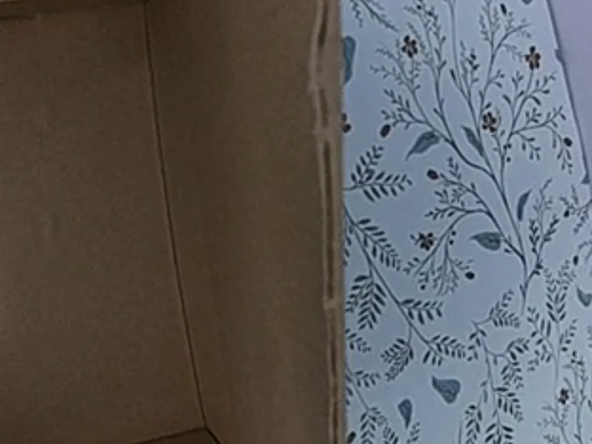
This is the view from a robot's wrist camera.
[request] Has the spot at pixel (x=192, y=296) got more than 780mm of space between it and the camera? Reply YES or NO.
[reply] NO.
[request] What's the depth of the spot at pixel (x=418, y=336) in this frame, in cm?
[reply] 45.8cm.
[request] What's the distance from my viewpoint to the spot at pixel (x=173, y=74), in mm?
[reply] 295mm.
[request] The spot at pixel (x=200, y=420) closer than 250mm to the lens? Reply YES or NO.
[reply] NO.
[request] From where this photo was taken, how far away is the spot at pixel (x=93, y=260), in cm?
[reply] 34.4cm.
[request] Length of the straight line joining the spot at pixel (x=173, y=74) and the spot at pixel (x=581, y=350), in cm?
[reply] 44.2cm.
